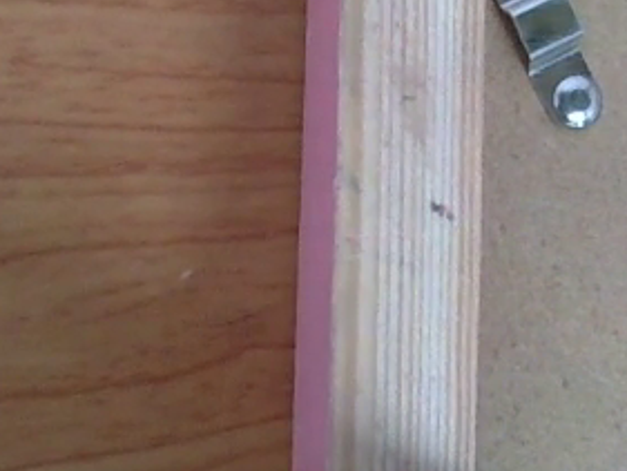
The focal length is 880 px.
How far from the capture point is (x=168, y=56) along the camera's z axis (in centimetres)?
10.3

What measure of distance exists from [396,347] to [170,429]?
31 millimetres

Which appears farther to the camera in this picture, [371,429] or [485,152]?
[485,152]

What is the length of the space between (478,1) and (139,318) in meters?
0.051

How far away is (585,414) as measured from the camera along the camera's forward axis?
0.348 ft

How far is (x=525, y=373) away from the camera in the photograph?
0.344 ft

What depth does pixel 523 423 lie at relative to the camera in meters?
0.105

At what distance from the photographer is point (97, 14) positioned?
0.334 ft

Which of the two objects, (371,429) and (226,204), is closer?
(371,429)

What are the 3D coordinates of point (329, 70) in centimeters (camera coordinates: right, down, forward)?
(0.2, -1.7, 9.0)

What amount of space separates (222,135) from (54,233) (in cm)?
2.2

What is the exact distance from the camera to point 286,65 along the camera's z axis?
106 millimetres

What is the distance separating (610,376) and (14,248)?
2.85 inches

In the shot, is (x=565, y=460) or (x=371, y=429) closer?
(x=371, y=429)

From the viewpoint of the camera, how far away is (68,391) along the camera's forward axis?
0.325 ft

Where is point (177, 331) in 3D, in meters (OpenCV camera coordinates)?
(-0.016, 0.011, 0.102)

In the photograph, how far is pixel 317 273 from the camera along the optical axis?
91mm

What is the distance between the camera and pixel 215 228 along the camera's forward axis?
0.103 metres

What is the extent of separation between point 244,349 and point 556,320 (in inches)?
1.50

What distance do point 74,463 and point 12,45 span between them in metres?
0.047

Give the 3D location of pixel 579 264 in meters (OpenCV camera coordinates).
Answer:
(0.033, 0.004, 0.107)
